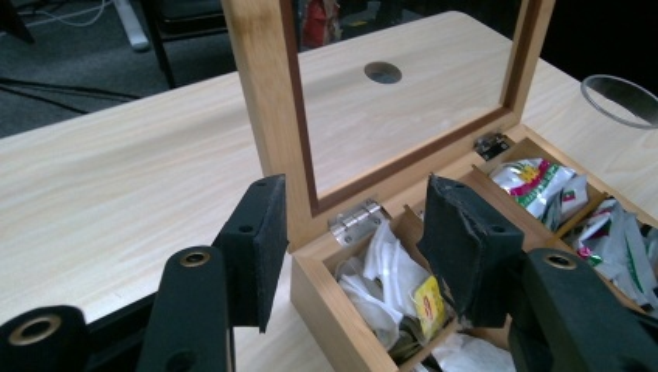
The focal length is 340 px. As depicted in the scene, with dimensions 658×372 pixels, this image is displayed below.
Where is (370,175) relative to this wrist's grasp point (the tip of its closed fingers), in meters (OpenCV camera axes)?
(0.016, -0.012, 0.095)

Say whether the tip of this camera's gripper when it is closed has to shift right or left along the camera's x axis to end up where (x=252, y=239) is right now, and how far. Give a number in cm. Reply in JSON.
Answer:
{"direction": "left", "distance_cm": 2.7}

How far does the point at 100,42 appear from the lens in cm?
145.4

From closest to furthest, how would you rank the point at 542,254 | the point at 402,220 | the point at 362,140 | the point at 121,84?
the point at 542,254 → the point at 362,140 → the point at 402,220 → the point at 121,84

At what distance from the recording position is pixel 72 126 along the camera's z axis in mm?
329

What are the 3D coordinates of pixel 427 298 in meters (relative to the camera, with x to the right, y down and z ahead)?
(0.058, 0.066, 0.194)

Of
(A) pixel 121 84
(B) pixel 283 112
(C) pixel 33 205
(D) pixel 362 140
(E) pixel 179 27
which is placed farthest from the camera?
(A) pixel 121 84

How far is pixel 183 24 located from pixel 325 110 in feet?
3.029

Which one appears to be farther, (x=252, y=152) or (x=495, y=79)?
(x=252, y=152)

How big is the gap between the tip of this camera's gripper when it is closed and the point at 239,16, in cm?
8.0

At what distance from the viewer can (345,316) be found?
0.171 meters

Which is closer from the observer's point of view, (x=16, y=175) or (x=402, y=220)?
(x=402, y=220)

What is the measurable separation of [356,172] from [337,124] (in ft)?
0.120

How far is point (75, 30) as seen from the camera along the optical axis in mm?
1492

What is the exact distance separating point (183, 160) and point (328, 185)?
7.23 inches

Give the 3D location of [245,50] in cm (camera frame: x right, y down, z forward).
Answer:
(-3.1, -5.1, 12.6)

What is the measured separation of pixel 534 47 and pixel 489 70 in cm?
4.0

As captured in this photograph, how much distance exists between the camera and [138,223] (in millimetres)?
271

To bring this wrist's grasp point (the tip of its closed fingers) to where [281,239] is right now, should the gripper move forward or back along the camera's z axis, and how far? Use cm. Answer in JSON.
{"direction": "back", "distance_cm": 1.8}

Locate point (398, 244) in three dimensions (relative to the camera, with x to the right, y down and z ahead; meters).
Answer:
(0.042, 0.035, 0.198)

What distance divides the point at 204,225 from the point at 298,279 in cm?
11.5

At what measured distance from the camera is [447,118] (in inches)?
9.15

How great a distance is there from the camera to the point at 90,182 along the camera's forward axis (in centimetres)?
29.1

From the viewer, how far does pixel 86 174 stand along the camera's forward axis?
0.296 meters

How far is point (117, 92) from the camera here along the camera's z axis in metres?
1.279

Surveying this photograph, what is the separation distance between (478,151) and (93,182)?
323 millimetres

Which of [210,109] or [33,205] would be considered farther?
[210,109]
